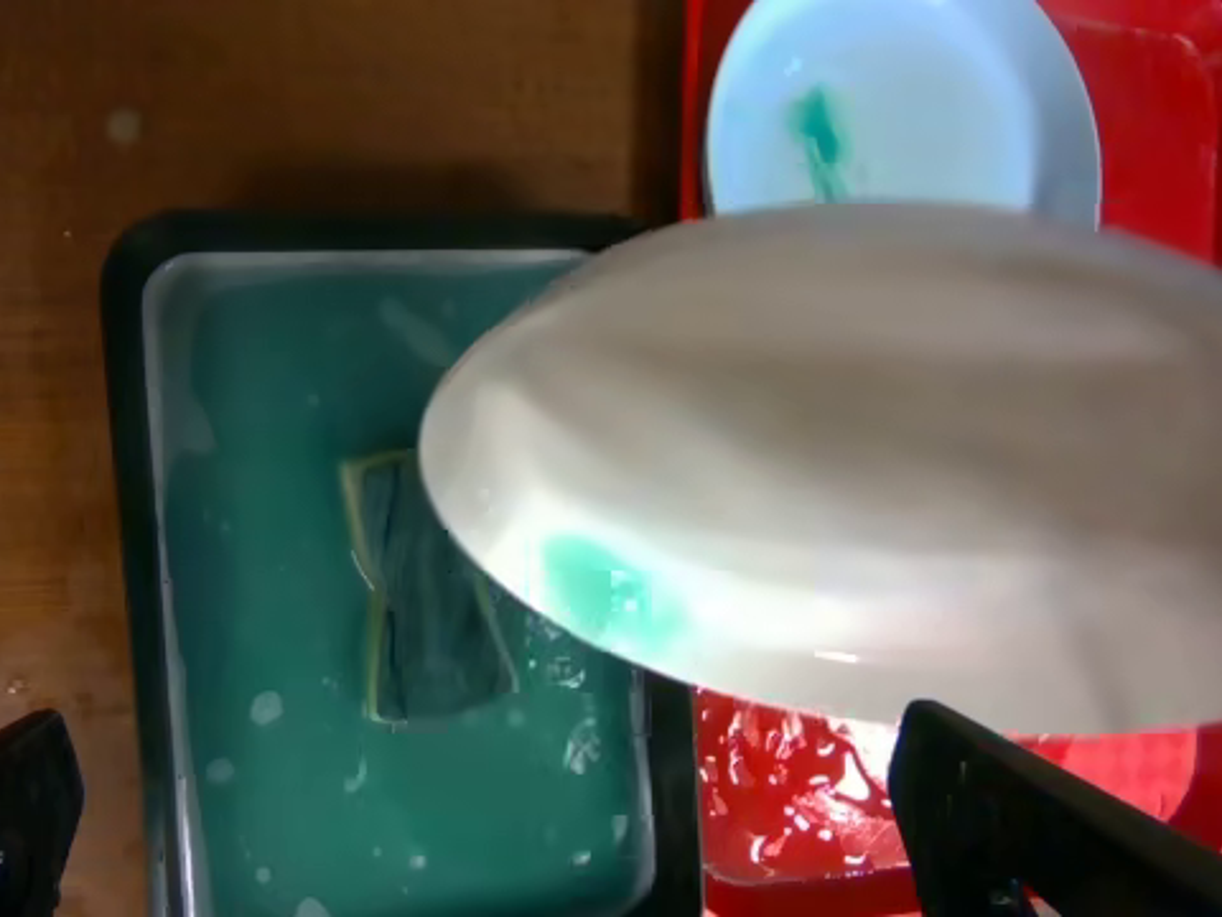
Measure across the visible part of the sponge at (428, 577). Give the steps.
Actual size ~ 9.3 cm
Edge pixels: (416, 468), (445, 716)
Apparent size = sqrt((445 - 416)**2 + (716 - 468)**2) = 250 px
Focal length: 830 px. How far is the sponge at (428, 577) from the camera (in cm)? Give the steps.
Distance = focal length * actual size / apparent size = 830 * 9.3 / 250 = 30.9 cm
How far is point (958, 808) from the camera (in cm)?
8.3
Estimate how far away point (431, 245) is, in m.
0.299
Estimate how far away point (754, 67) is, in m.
0.337
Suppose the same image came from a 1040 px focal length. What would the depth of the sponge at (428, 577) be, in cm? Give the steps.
Distance = focal length * actual size / apparent size = 1040 * 9.3 / 250 = 38.7 cm
